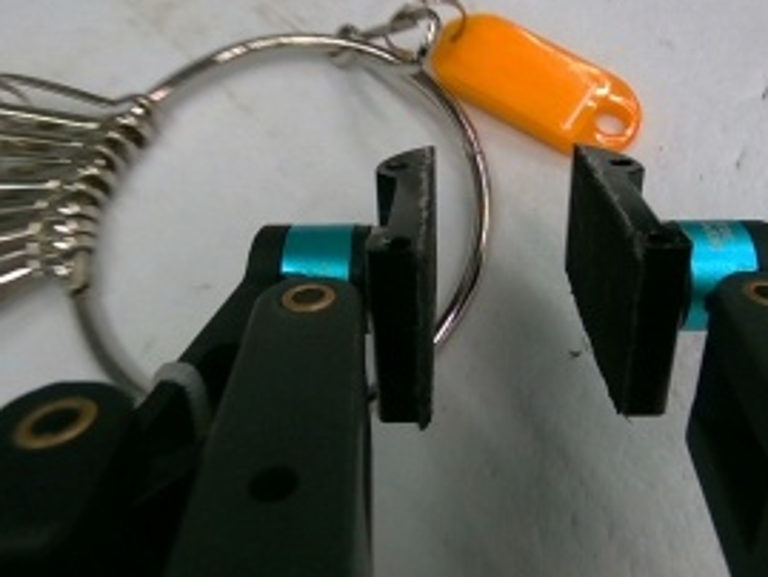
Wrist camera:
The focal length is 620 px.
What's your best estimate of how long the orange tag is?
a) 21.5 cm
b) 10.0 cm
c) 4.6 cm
c) 4.6 cm

